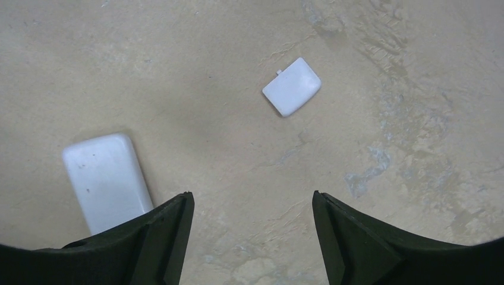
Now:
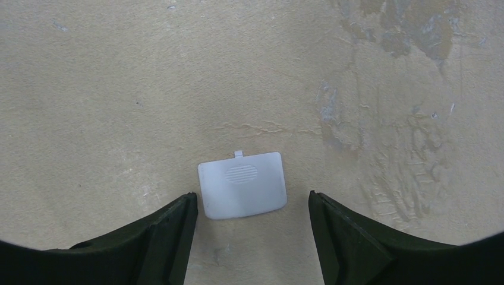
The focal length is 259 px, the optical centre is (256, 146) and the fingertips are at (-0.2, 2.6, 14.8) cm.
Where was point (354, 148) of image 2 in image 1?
[340, 29]
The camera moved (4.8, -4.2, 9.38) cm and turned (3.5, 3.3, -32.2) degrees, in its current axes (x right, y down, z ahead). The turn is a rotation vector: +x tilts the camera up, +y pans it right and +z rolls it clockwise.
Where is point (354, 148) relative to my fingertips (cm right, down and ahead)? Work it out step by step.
In image 1: (340, 29)
Lens distortion: small
Without the rotation = (340, 29) rotated by (-3.5, -3.3, 32.2) degrees = (366, 105)
Disparity in y = 105 - 148 = -43 px
Pixels from centre = 105 - 146 = -41 px
Depth = (focal length * move down - pixels from centre * move ahead) / disparity = (259 * (-4.2) - (-41) * 9.38) / (-43) = (-1087.8 - (-384.58)) / (-43) = -703.22 / (-43) = 16.4 cm
Right of the camera = (x - centre x) * depth / focal length = (354 - 256) * 16.4 / 259 = 6.2 cm
Down from the camera = (y - centre y) * depth / focal length = (148 - 146) * 16.4 / 259 = 0.1 cm
Offset = (right, down, depth) - fingertips = (6.2, 0.1, 16.4) - (-0.2, 2.6, 14.8) = (6.4, -2.5, 1.6) cm
Between the fingers? no
